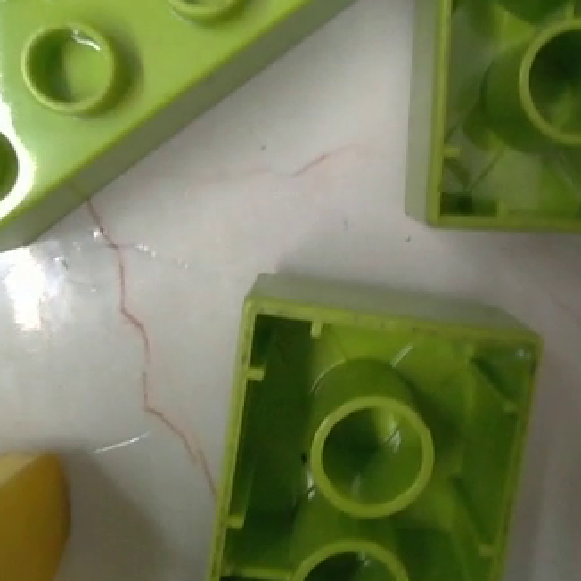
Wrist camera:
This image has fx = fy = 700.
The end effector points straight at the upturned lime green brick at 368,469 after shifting 0.0 cm to the right and 0.9 cm up.
